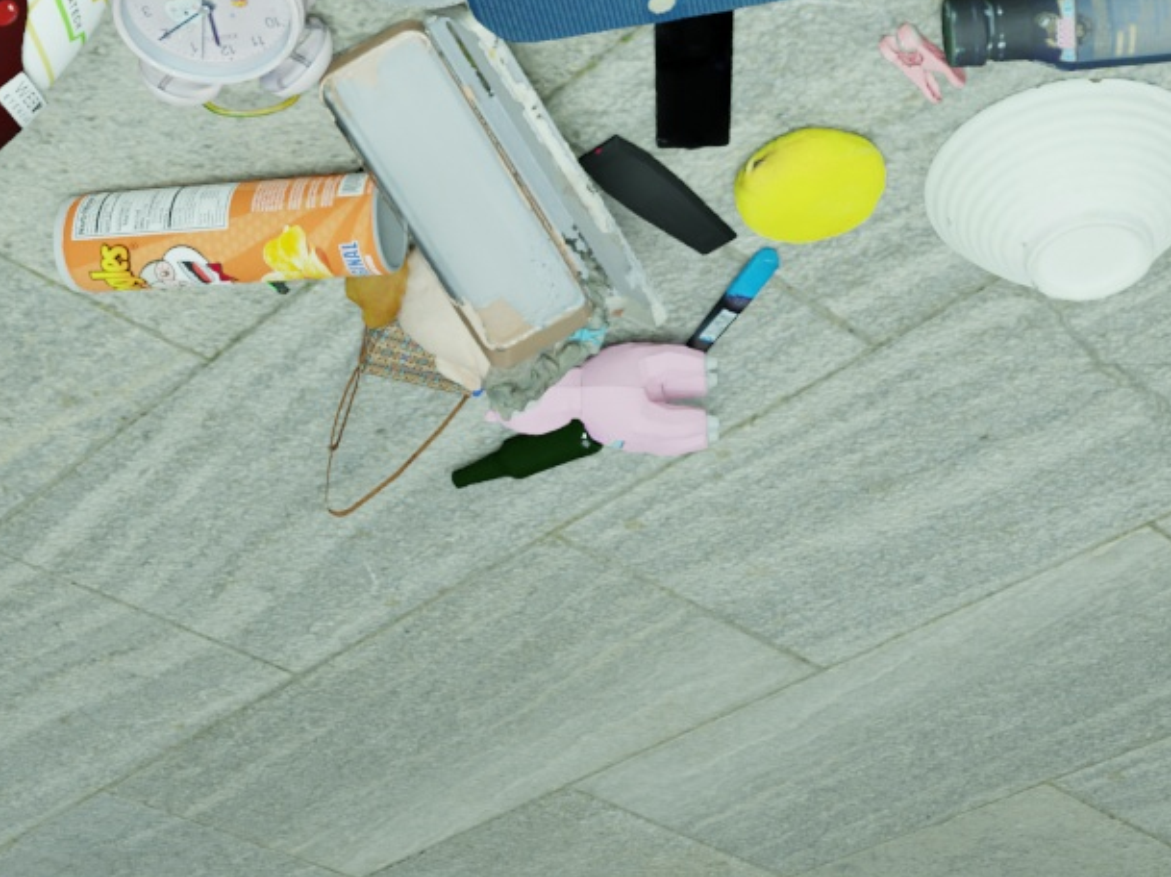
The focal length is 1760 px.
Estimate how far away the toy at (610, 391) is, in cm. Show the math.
Opposite edges: (503, 422), (714, 435)
Physical size parallel to the image plane ≈ 14.4 cm
Apparent size = √((714 - 503)² + (435 - 422)²) = 211 px
Depth = focal length × physical size / apparent size = 1760 × 14.4 / 211 = 120.1 cm
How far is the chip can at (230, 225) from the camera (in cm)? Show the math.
Opposite edges: (55, 249), (402, 222)
Physical size parallel to the image plane ≈ 21.5 cm
Apparent size = √((402 - 55)² + (249 - 222)²) = 348 px
Depth = focal length × physical size / apparent size = 1760 × 21.5 / 348 = 108.7 cm
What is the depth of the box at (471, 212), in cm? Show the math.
Opposite edges: (387, 30), (573, 332)
Physical size parallel to the image plane ≈ 20.2 cm
Apparent size = √((573 - 387)² + (332 - 30)²) = 355 px
Depth = focal length × physical size / apparent size = 1760 × 20.2 / 355 = 100.1 cm
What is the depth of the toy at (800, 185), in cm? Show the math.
Opposite edges: (734, 184), (886, 184)
Physical size parallel to the image plane ≈ 9.3 cm
Apparent size = 886 - 734 = 152 px
Depth = focal length × physical size / apparent size = 1760 × 9.3 / 152 = 107.7 cm
